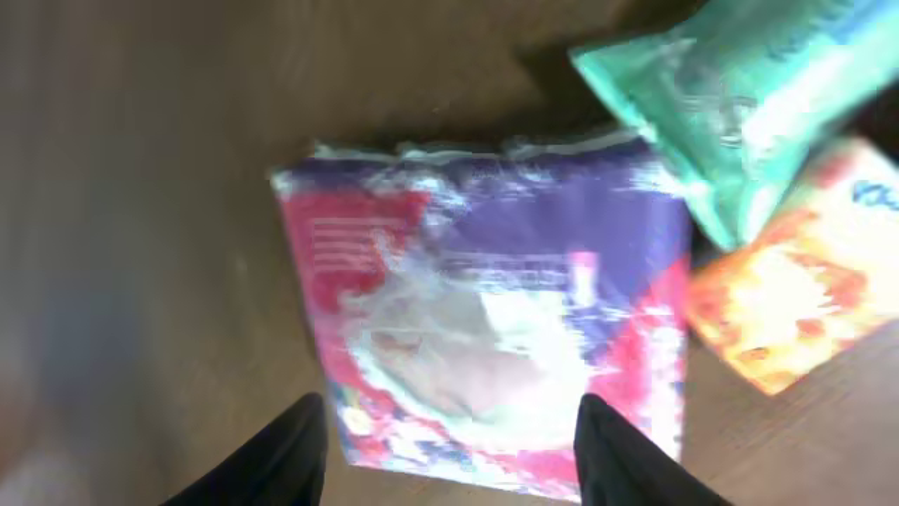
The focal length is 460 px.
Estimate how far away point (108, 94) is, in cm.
23.7
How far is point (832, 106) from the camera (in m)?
0.117
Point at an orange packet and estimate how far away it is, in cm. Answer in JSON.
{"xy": [787, 294], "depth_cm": 13.4}
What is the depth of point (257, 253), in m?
0.236
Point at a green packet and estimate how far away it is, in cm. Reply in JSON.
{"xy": [743, 97], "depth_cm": 11.7}
